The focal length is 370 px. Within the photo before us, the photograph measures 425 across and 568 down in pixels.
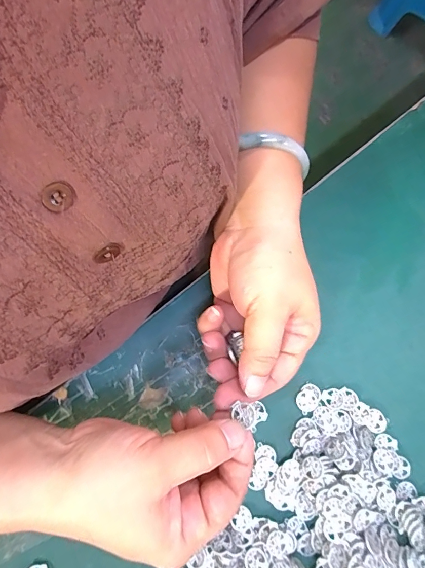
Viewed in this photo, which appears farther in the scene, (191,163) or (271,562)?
(271,562)

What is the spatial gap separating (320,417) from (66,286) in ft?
0.686

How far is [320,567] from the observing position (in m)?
0.269

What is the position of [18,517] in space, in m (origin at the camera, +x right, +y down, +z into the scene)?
(-0.094, 0.112, 0.182)

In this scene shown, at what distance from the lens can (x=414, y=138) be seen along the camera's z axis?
0.329 m

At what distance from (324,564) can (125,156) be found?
289 mm

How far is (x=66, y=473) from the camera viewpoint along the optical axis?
0.606 feet

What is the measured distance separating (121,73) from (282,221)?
4.95 inches

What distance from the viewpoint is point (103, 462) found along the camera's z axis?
185 mm

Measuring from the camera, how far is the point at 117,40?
13.4cm

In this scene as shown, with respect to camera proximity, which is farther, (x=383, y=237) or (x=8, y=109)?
(x=383, y=237)

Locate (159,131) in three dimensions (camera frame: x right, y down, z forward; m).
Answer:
(-0.024, -0.068, 0.160)

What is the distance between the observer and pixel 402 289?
1.018 ft

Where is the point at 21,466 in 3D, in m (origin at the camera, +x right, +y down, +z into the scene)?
(-0.098, 0.093, 0.191)

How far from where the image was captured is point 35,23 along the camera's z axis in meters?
0.121

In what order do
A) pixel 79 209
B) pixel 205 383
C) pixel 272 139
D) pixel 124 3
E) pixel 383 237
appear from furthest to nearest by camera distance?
1. pixel 383 237
2. pixel 205 383
3. pixel 272 139
4. pixel 79 209
5. pixel 124 3

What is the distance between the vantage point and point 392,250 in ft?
1.030

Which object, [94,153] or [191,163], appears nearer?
[94,153]

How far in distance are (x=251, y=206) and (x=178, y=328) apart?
11.3 centimetres

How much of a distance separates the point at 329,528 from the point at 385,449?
0.067 meters

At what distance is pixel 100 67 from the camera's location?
136 millimetres

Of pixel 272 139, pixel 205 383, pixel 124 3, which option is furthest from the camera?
pixel 205 383

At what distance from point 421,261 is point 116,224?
0.261m
